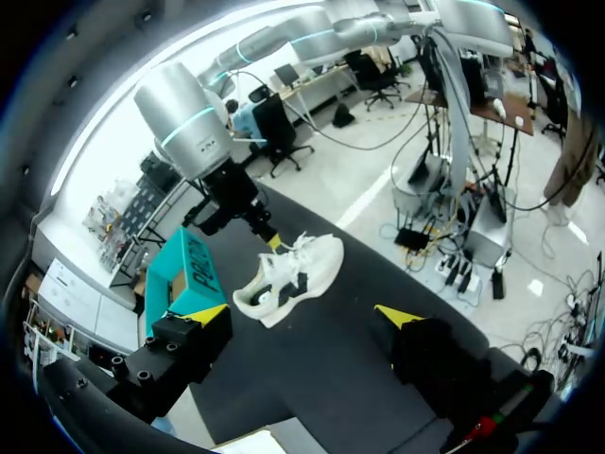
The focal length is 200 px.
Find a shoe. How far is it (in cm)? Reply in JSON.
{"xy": [290, 278], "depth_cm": 42.3}
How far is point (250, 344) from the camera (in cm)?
44.9
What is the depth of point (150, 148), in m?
2.05
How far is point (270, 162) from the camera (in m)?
2.86
